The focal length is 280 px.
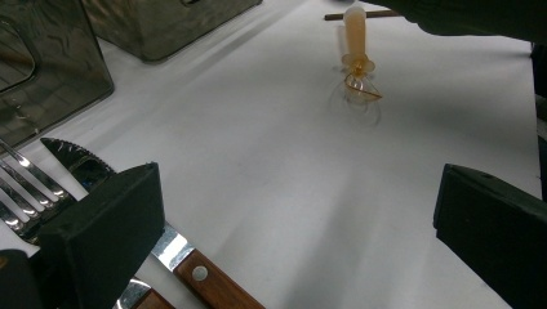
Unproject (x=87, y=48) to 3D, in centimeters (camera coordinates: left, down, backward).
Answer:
(10.1, -5.8, -15.1)

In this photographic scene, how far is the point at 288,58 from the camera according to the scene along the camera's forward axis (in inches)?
8.97

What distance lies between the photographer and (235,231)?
0.134 metres

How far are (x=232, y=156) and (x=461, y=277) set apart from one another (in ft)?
0.431

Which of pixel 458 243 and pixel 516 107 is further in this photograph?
pixel 516 107

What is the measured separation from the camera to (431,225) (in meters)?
0.150

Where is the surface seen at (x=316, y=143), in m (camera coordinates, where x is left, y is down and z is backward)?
(-0.027, -0.007, -0.176)

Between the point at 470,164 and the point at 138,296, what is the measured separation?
0.663ft

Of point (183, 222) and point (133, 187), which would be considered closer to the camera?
point (133, 187)

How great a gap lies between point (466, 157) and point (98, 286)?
0.210 meters

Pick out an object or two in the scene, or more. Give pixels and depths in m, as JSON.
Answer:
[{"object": "fork", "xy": [26, 187], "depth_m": 0.131}]

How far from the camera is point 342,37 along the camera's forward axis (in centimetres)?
25.9

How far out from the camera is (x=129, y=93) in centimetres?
18.0

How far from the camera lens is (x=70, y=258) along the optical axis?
2.02 inches

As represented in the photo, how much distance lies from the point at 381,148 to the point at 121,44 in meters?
0.195

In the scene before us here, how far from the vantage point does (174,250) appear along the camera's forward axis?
12.1 cm

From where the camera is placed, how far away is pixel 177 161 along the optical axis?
0.505 ft

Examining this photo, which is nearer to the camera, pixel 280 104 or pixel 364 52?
pixel 280 104
